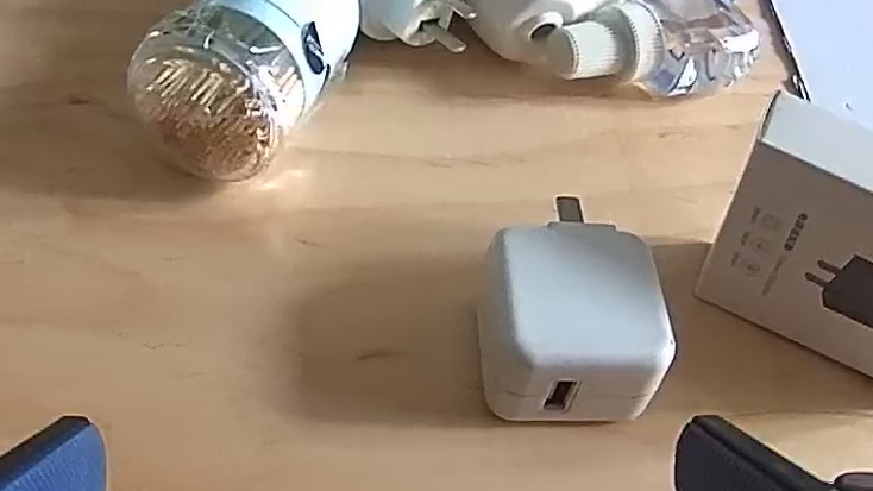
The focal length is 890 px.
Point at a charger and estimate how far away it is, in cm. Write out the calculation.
Pixel: (572, 314)
Edge pixels: (478, 309), (666, 309)
Apparent size = 666 − 478 = 188 px
True size ≈ 4.3 cm
Depth = focal length × true size / apparent size = 890 × 4.3 / 188 = 20.4 cm
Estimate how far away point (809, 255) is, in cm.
20.3
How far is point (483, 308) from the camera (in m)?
0.207
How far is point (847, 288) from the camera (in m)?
0.202
